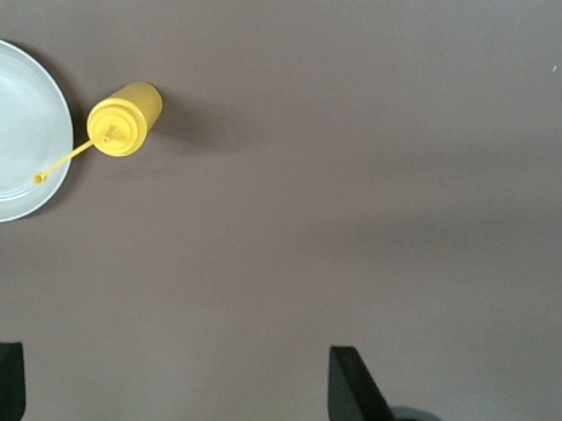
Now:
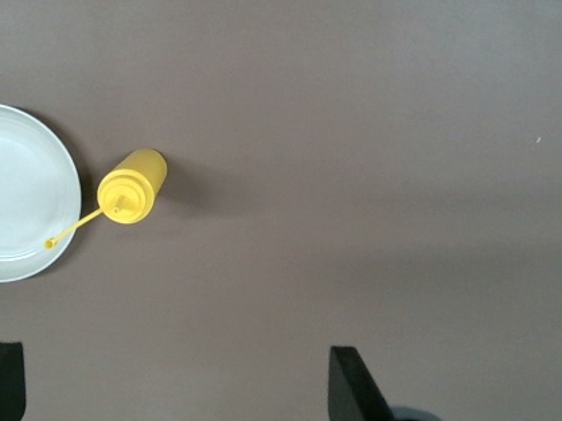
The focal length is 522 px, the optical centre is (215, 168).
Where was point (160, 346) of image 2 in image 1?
[159, 285]
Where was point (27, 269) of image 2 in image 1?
[21, 209]
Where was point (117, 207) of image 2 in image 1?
[107, 137]
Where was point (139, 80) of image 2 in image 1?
[130, 7]
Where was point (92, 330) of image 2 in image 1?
[89, 270]
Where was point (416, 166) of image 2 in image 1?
[423, 97]
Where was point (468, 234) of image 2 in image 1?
[475, 169]
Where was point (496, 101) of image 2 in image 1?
[510, 27]
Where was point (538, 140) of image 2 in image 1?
[553, 69]
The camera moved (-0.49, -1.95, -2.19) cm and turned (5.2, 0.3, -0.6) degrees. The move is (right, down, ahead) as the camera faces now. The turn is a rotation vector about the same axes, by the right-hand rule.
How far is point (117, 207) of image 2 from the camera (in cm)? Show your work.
Same point in image 1: (107, 137)
Lens distortion: small
With the camera's turn undone = (107, 137) rotated by (-5.2, -0.3, 0.6) degrees = (104, 183)
Parallax in y = 183 - 207 = -24 px
Pixels from centre = 183 - 168 = 15 px
Depth = (focal length * move down - pixels from centre * move ahead) / parallax = (522 * (-1.95) - 15 * (-2.19)) / (-24) = (-1017.9 - (-32.85)) / (-24) = -985.05 / (-24) = 41.0 cm
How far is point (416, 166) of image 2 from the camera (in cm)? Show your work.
Same point in image 1: (423, 97)
Lens distortion: small
With the camera's turn undone = (423, 97) rotated by (-5.2, -0.3, 0.6) degrees = (419, 147)
Parallax in y = 147 - 166 = -19 px
Pixels from centre = 147 - 168 = -21 px
Depth = (focal length * move down - pixels from centre * move ahead) / parallax = (522 * (-1.95) - (-21) * (-2.19)) / (-19) = (-1017.9 - 45.99) / (-19) = -1063.89 / (-19) = 56.0 cm
